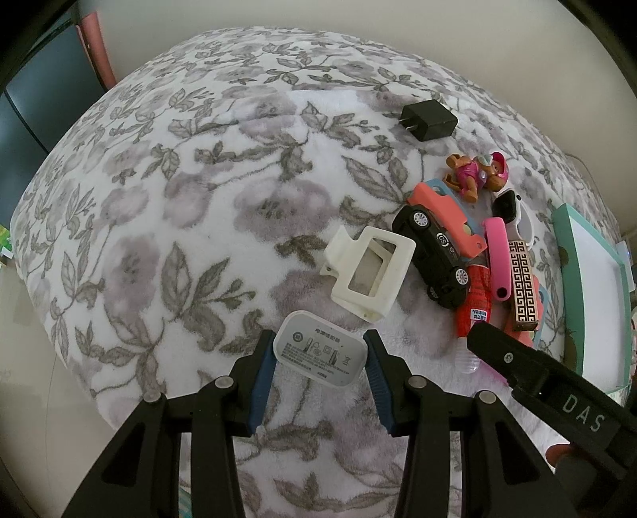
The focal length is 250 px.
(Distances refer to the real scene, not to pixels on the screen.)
Pixel (164, 332) lies at a distance from pixel (446, 132) of about 32.3 cm.
Checking pixel (436, 169) against pixel (362, 438), the farther from the camera turns out to be pixel (436, 169).
Pixel (446, 132) sits 20.9 cm from the camera.
The straight-line distance between pixel (436, 169) and pixel (362, 438) is 23.2 cm.
Pixel (187, 104) is at a depth of 22.0 cm.
